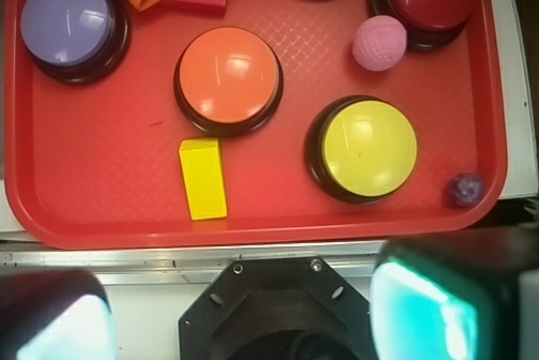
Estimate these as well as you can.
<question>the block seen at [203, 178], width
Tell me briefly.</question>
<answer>Somewhere near 3.0 cm.</answer>
